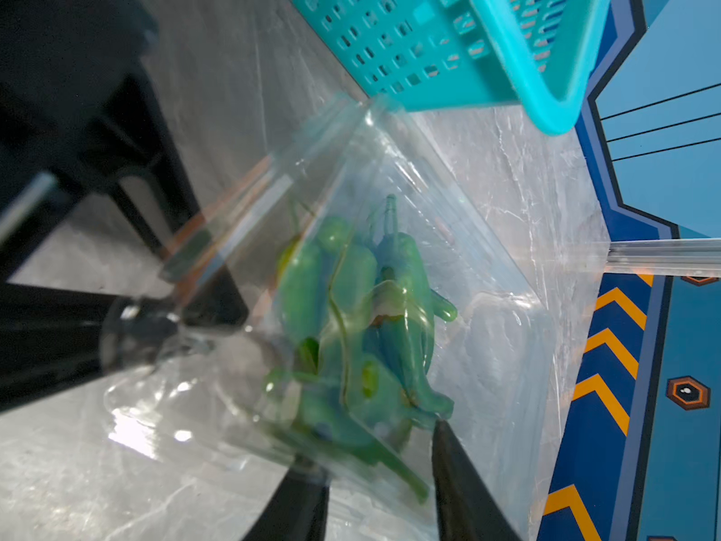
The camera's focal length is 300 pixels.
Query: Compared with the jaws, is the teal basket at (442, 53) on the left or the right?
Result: right
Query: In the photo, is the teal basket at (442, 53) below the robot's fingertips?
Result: no
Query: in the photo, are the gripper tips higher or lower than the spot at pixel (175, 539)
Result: higher
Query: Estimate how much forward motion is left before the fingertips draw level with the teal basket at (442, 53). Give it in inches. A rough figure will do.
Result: 4
